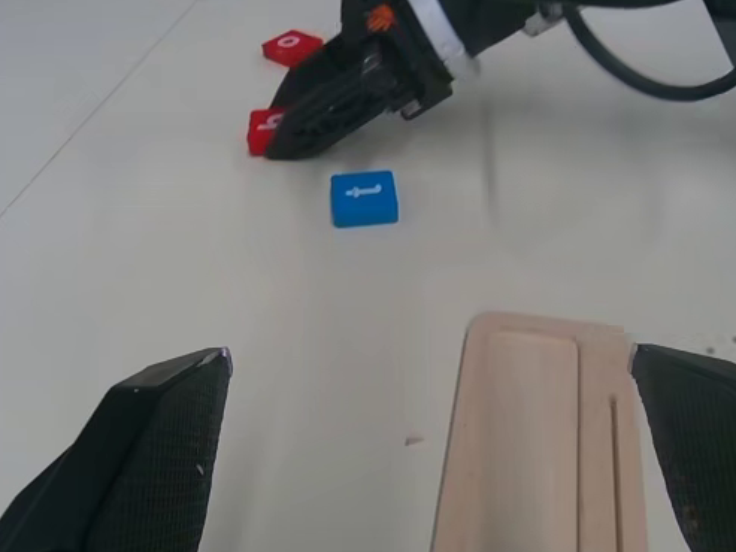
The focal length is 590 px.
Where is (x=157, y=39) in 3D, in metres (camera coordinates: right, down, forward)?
(-0.154, -0.174, 0.443)

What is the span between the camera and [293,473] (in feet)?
0.667

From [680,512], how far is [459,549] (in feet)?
0.354

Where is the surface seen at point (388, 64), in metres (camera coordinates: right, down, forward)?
(0.009, -0.092, 0.260)

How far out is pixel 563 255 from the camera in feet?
0.882

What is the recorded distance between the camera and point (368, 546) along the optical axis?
0.185 meters

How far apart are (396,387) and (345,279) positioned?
0.199ft

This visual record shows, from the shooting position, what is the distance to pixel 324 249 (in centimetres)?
27.7

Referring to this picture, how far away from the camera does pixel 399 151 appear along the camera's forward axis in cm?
32.1

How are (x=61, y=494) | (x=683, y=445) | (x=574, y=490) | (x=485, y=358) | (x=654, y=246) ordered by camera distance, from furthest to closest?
(x=654, y=246)
(x=485, y=358)
(x=574, y=490)
(x=683, y=445)
(x=61, y=494)

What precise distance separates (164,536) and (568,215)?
25.5 cm

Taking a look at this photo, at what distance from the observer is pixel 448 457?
19.9 centimetres

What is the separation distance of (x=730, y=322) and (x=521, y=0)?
6.24 inches

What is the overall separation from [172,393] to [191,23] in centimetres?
44.9

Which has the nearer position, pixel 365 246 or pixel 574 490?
pixel 574 490

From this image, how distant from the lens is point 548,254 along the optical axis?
0.886 feet

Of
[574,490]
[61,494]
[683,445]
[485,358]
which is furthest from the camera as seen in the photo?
[485,358]

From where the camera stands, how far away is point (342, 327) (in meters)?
0.248

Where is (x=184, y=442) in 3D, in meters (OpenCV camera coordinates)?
(-0.025, 0.023, 0.079)

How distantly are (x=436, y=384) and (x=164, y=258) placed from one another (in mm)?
140

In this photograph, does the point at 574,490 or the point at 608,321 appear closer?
the point at 574,490

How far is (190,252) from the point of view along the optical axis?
0.277m
